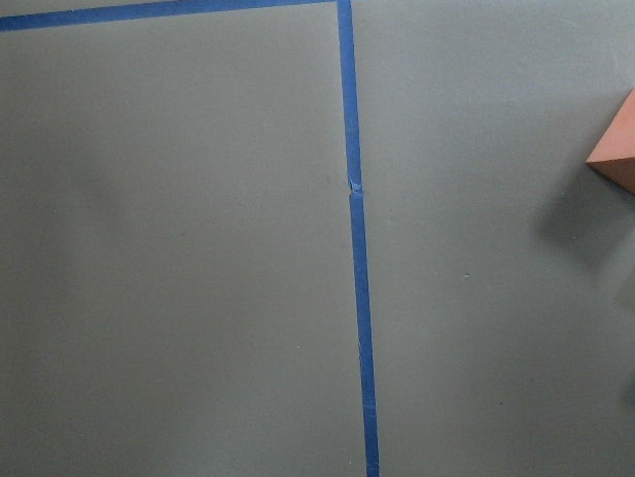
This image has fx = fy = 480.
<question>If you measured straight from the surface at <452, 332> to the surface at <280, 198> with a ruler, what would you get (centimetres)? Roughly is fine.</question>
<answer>16 centimetres</answer>
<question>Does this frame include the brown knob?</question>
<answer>No</answer>
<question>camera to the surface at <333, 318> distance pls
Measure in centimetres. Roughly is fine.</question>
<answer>35 centimetres</answer>
